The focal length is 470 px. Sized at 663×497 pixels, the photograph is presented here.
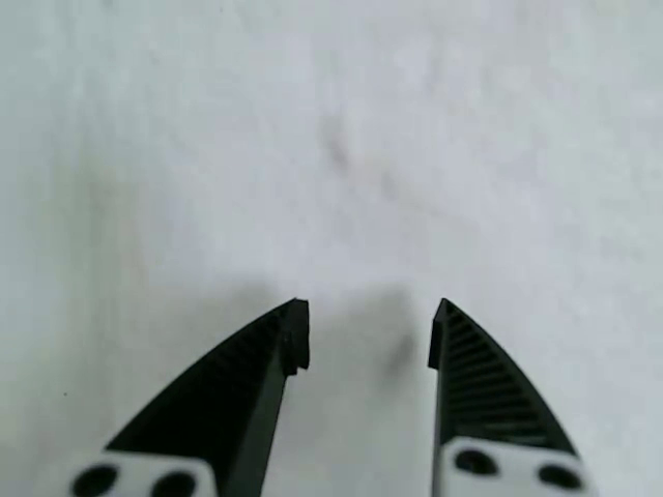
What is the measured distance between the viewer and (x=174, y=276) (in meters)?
0.150

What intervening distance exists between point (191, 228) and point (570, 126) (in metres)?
0.117

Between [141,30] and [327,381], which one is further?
[141,30]

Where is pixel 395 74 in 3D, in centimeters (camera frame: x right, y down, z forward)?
(2.0, -5.3, 14.3)

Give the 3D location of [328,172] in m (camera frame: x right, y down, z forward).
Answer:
(-0.001, -0.023, 0.144)

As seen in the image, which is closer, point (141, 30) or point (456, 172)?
point (456, 172)

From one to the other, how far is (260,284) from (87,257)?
0.203 ft

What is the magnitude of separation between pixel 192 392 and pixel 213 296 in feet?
0.179

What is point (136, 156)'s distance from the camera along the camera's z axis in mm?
158

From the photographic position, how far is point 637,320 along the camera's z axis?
12.3 cm

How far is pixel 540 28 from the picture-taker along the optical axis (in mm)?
136

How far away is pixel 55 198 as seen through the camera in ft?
0.533

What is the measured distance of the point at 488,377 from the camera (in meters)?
0.096

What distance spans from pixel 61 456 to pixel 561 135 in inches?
7.19

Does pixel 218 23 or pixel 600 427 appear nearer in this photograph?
pixel 600 427

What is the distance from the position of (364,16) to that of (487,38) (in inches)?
1.51

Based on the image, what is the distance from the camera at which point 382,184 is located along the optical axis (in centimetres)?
14.0

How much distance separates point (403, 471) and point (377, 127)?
9.9cm

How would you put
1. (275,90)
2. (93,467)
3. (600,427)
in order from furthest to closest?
(275,90) > (600,427) > (93,467)

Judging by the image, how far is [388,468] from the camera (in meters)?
0.131

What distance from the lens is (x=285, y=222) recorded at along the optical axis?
145 millimetres

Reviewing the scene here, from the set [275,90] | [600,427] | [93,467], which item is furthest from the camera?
[275,90]

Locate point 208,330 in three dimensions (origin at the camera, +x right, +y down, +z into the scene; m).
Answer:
(-0.038, 0.026, 0.146)
